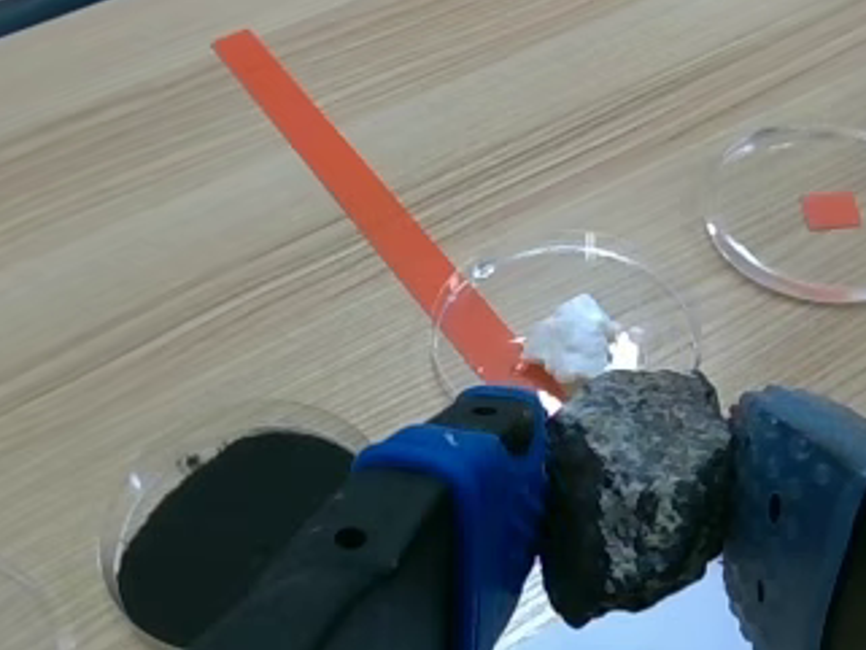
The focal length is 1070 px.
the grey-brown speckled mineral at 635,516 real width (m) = 0.024
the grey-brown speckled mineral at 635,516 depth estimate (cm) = 13.4
